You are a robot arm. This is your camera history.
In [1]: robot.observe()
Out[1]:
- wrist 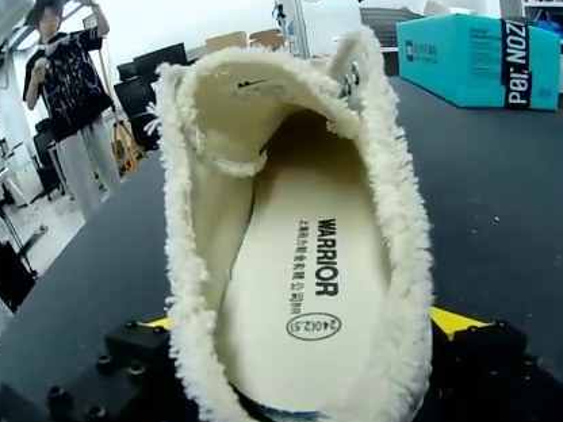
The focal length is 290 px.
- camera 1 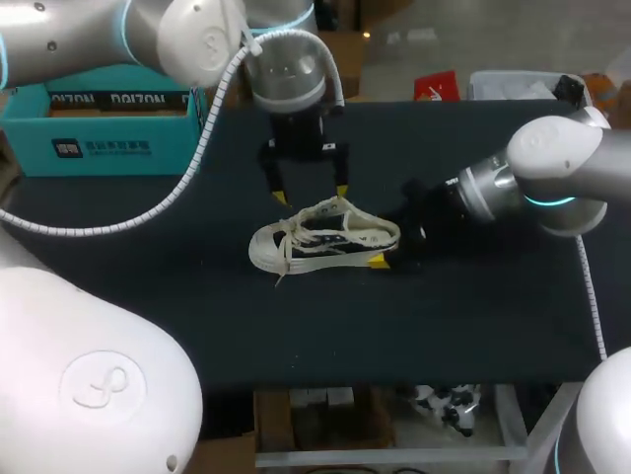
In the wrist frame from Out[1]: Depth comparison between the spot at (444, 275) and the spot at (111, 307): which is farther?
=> the spot at (111, 307)
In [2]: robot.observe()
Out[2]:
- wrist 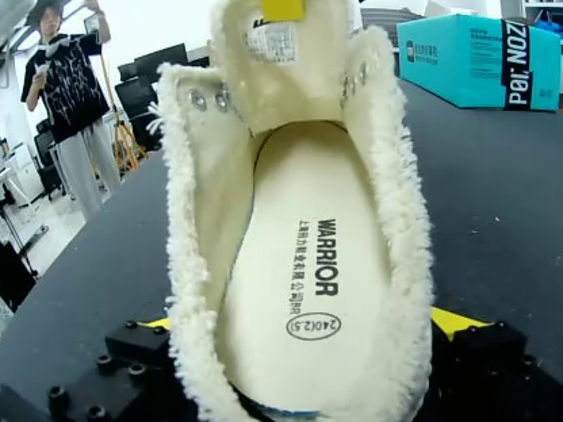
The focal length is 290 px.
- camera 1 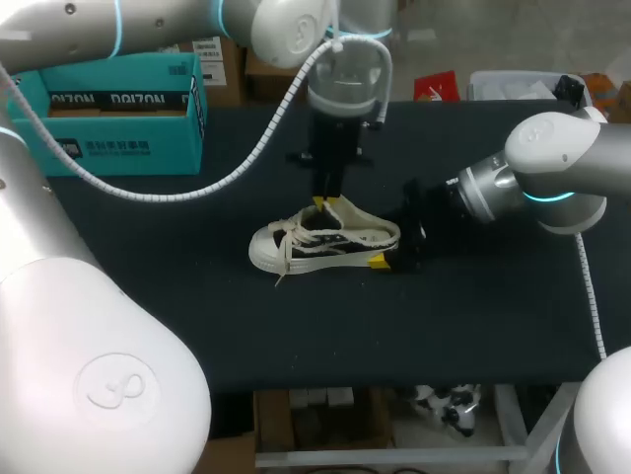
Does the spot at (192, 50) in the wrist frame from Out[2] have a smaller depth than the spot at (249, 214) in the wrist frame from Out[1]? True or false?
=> false
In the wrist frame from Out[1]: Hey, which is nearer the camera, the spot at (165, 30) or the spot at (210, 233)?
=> the spot at (210, 233)
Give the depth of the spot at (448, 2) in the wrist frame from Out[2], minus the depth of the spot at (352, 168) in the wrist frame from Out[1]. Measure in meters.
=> 2.034 metres
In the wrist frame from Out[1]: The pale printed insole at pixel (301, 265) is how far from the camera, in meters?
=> around 0.107 metres
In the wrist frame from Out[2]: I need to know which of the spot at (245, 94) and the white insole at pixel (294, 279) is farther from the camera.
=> the spot at (245, 94)
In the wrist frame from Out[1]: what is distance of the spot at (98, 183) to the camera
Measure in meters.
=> around 1.598 metres
